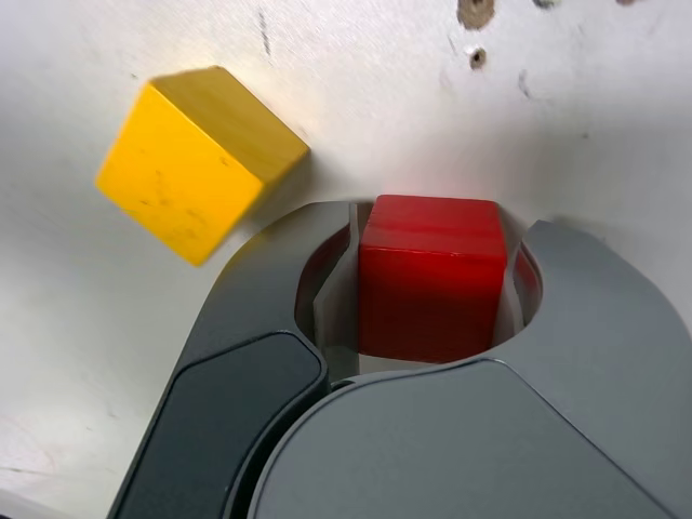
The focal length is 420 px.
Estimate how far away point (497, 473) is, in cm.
5.1
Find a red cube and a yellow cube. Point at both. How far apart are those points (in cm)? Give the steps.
Red cube: pixel (434, 253), depth ≈ 10.6 cm
Yellow cube: pixel (200, 148), depth ≈ 10.7 cm
Offset in the image plane ≈ 6.5 cm
Depth offset = 10.7 - 10.6 = 0.1 cm
Straight-line distance = √(offset in the image plane² + depth offset²) = √(6.5² + 0.1²) = 6.5 cm
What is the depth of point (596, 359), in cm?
6.4
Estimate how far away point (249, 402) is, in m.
0.065
